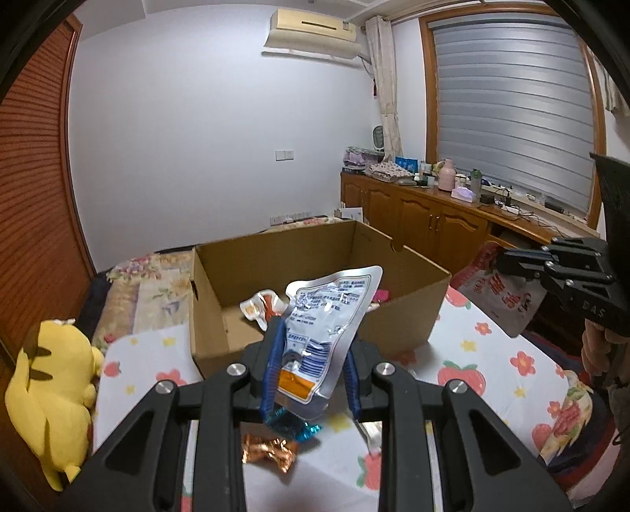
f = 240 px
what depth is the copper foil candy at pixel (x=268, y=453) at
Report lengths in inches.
6.9 inches
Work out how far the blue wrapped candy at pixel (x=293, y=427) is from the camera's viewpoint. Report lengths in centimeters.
20.9 centimeters
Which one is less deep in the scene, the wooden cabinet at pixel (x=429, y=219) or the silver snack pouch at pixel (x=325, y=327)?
the silver snack pouch
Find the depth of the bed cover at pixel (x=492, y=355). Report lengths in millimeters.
285 millimeters
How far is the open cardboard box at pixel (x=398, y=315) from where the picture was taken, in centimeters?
24.7 centimeters
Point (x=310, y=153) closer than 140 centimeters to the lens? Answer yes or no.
no
